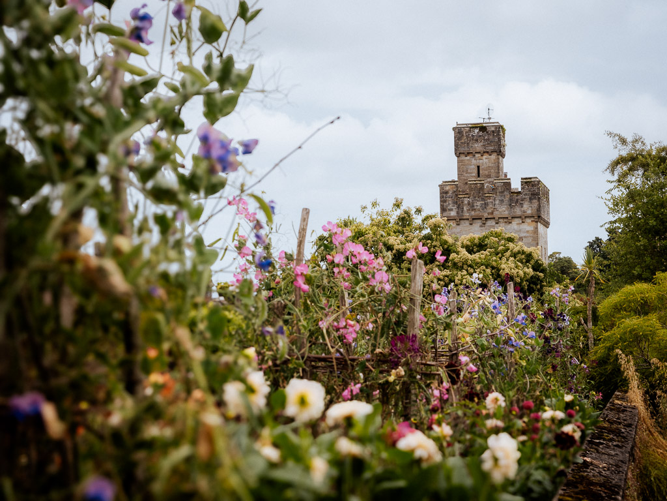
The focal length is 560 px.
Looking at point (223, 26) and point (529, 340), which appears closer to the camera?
point (223, 26)

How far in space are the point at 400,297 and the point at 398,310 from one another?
10 centimetres

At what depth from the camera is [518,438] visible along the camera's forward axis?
1.93 metres

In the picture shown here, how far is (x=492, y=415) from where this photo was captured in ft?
6.79

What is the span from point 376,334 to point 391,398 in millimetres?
328

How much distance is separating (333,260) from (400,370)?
70cm

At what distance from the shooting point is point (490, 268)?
58.0 ft

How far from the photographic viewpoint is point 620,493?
2312mm

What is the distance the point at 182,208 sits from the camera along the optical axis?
2.86ft

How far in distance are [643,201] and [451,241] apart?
541 centimetres

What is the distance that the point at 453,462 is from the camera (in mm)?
1010

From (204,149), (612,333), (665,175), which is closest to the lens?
(204,149)

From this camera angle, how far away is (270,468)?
79 cm

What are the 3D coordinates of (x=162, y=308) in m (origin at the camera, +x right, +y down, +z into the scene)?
(-0.25, 0.08, 0.83)

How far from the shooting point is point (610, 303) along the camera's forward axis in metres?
8.16

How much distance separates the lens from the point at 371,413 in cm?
88

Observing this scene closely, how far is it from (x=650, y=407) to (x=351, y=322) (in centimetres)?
509

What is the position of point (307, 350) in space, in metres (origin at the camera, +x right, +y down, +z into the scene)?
(-0.11, 0.41, 2.29)

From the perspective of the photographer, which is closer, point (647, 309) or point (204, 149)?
point (204, 149)

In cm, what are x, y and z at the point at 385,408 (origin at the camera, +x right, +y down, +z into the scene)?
(23, 71, 251)

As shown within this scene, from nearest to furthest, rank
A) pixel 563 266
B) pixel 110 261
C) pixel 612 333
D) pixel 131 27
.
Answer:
1. pixel 110 261
2. pixel 131 27
3. pixel 612 333
4. pixel 563 266

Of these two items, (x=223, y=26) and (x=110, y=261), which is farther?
(x=223, y=26)

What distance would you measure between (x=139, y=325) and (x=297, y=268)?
1629mm
